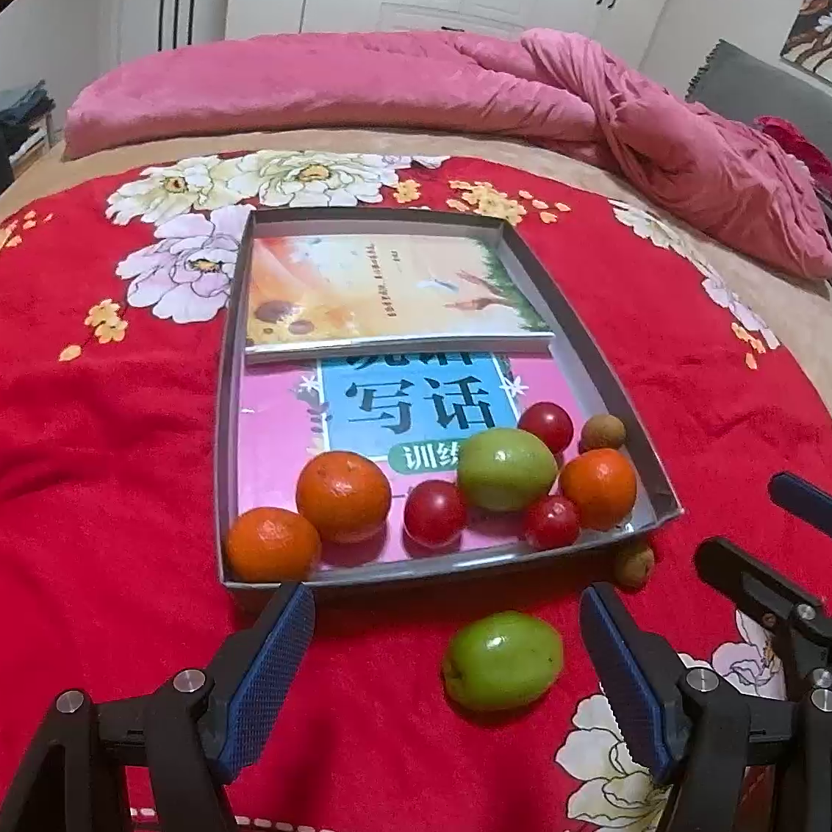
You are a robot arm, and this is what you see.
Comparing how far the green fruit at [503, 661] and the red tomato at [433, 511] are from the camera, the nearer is the green fruit.
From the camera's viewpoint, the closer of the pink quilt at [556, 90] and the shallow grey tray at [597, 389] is the shallow grey tray.
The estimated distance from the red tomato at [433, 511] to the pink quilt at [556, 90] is 819 mm.
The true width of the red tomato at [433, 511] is 27 mm.
